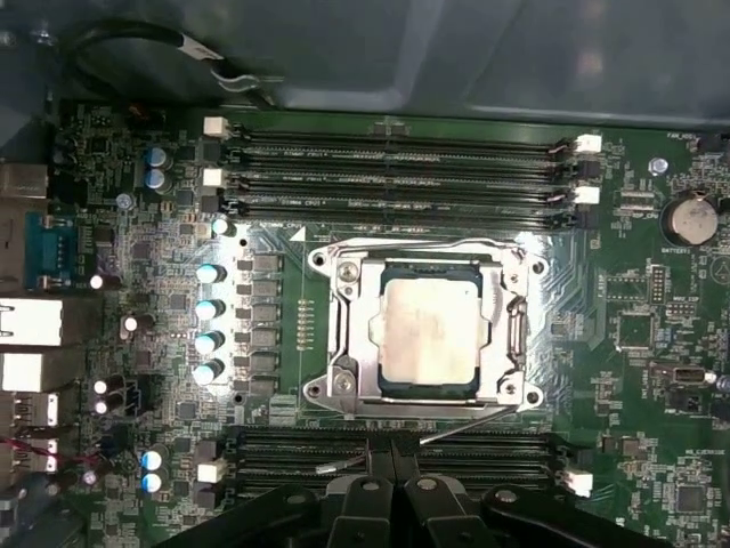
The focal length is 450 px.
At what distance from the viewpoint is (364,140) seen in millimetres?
191

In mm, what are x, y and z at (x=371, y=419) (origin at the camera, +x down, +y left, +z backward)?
(60, -4, -192)

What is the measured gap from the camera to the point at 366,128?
0.192 meters

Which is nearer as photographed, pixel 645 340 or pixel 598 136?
pixel 598 136

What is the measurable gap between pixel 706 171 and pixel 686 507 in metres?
0.149

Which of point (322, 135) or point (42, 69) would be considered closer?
point (42, 69)

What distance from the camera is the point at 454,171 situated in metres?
0.192

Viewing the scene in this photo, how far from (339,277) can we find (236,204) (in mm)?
51

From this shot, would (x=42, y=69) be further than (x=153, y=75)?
No

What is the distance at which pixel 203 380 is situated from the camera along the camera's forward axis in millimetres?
184

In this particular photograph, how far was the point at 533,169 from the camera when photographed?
0.192 meters

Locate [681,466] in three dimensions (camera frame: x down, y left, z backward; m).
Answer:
(0.083, -0.142, -0.199)

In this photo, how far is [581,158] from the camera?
0.182 meters

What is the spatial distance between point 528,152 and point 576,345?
0.282 feet

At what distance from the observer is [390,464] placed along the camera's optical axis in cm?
13.3

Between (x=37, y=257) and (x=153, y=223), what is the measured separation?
0.046m

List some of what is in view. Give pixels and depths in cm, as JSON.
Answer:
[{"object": "motherboard", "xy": [650, 332], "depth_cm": 19.8}]

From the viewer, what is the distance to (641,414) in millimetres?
198
